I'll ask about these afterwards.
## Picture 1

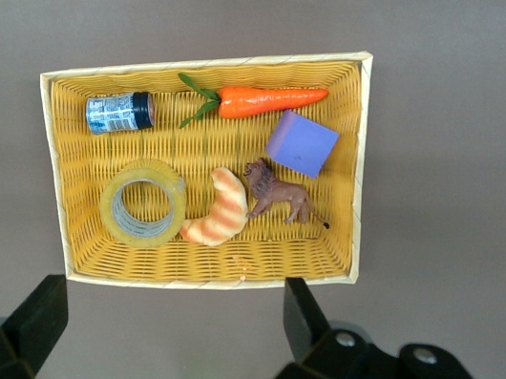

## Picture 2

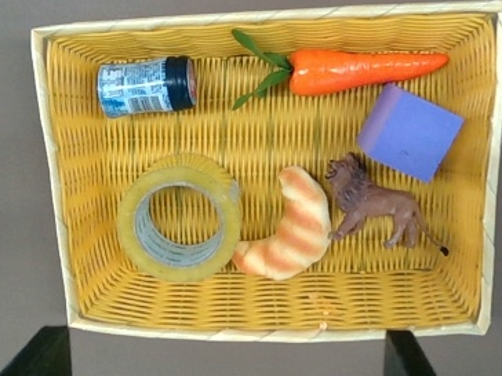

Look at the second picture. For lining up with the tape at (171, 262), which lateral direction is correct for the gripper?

left

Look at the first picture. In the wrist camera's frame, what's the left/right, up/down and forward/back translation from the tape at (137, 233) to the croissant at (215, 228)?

0.10 m right, 0.00 m up, 0.01 m forward

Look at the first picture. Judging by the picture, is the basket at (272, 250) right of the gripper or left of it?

right

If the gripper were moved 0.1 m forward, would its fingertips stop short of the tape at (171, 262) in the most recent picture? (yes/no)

yes

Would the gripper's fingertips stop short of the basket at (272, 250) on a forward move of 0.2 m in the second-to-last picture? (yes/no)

yes

